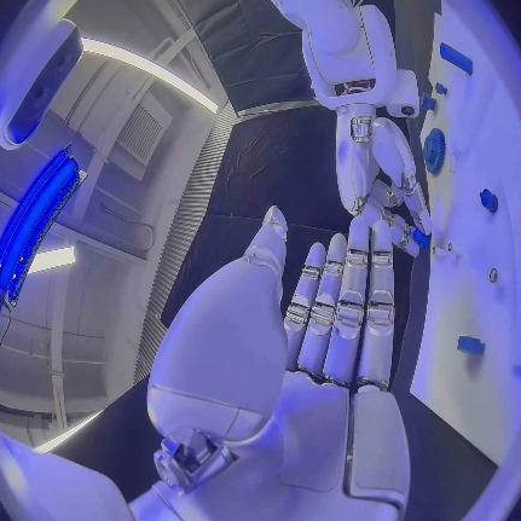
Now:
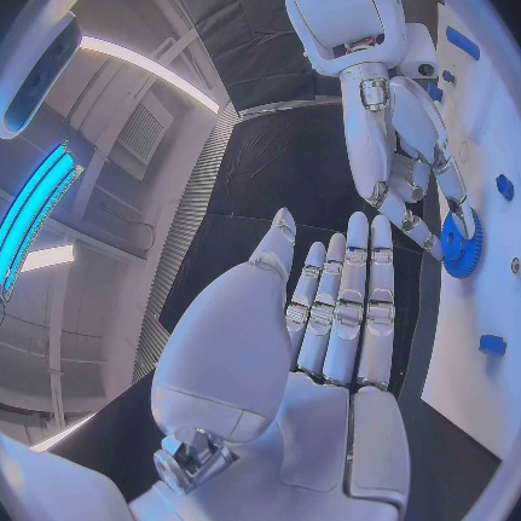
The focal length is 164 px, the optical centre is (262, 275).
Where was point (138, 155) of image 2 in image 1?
[137, 155]
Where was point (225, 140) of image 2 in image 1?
[225, 140]
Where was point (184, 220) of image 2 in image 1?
[183, 220]
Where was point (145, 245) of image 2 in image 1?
[145, 246]
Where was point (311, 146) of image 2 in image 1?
[309, 147]
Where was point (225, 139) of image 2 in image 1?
[225, 139]
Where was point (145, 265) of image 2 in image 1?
[146, 265]
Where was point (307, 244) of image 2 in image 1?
[307, 245]
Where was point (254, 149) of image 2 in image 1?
[253, 149]
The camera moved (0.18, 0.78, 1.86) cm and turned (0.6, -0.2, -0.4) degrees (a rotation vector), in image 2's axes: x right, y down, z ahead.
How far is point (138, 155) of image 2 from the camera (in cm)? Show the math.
Match in image 1: (137, 155)
Lens distortion: too large to triangulate
Depth: about 134.6 cm
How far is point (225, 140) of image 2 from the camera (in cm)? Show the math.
Match in image 1: (225, 140)
Lens distortion: too large to triangulate
Depth: about 126.4 cm
